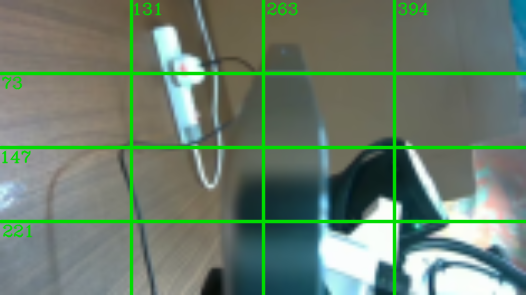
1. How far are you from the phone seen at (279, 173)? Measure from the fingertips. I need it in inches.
2.1 in.
